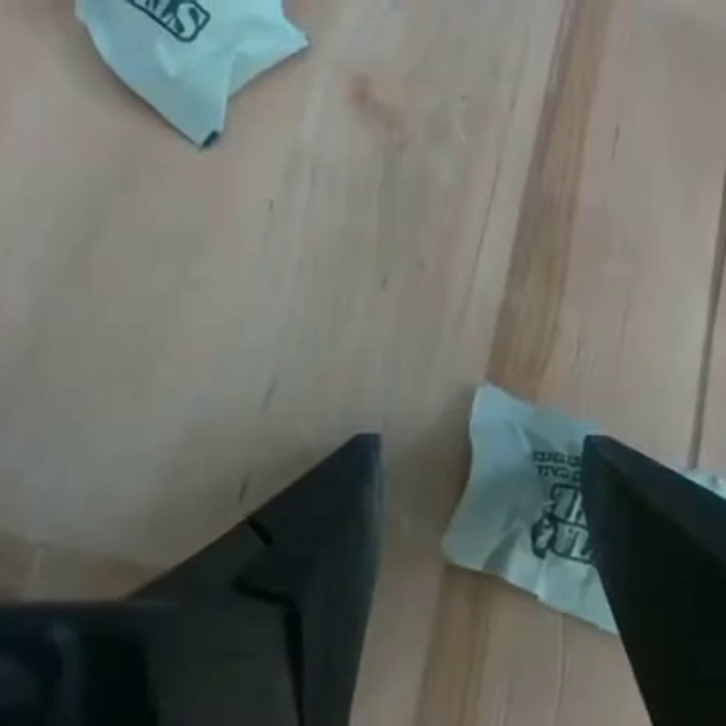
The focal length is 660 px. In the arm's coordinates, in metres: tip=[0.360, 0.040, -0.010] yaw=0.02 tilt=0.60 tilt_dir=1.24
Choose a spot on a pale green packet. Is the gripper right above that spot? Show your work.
Pale green packet: pixel (515, 537)
Spot straight below the gripper: (488, 471)
Offset right in the picture ≈ 0.004 m
Offset up in the picture ≈ -0.011 m
Picture right, in the arm's axes = (cos(yaw), sin(yaw)) = (cos(0.02), sin(0.02)) = (1.000, 0.020)
Picture up, in the arm's axes = (-sin(yaw), cos(yaw)) = (-0.020, 1.000)
Move = offset right · picture right + offset up · picture up = 0.004 · (1.000, 0.020) + (-0.011) · (-0.020, 1.000) = (0.004, -0.011) m
Goal = tip + move = (0.360, 0.040) + (0.004, -0.011) = (0.364, 0.029) m
Length of the move = √(0.004² + (-0.011)²) = 0.012 m
Lined up (within 0.02 m)? 0.012 < 0.02, so yes
